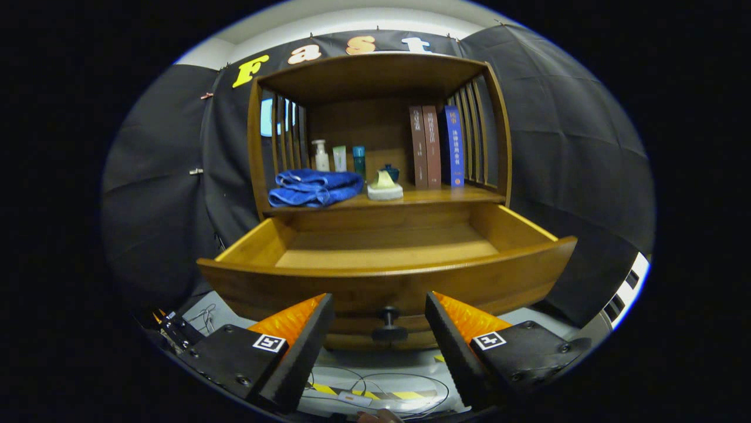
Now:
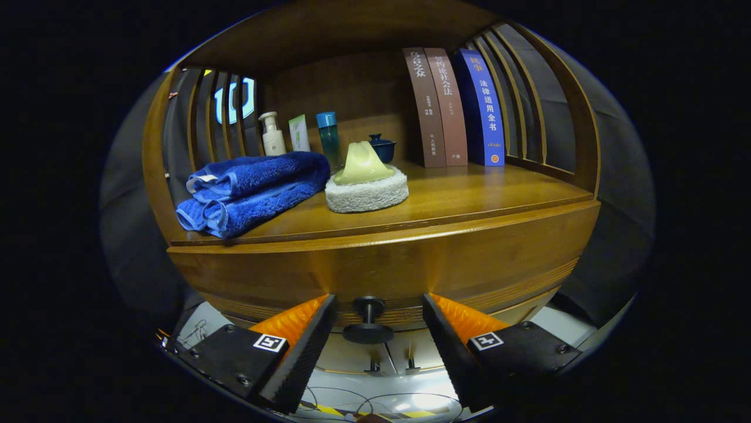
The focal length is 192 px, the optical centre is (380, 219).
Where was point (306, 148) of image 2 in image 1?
[345, 167]
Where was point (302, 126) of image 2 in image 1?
[343, 153]
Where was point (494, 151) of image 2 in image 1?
[457, 177]
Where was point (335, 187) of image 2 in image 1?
[372, 190]
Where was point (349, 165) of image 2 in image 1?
[379, 182]
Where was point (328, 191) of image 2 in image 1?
[369, 191]
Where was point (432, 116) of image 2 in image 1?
[421, 156]
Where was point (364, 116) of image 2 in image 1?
[381, 149]
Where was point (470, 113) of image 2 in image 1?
[444, 152]
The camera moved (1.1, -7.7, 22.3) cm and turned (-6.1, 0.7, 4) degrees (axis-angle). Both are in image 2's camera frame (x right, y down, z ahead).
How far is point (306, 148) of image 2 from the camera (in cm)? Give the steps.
Match in image 1: (345, 167)
Lens distortion: too large to triangulate
Depth ≈ 33.3 cm
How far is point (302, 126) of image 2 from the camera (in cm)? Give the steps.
Match in image 1: (343, 153)
Lens distortion: too large to triangulate
Depth ≈ 31.1 cm
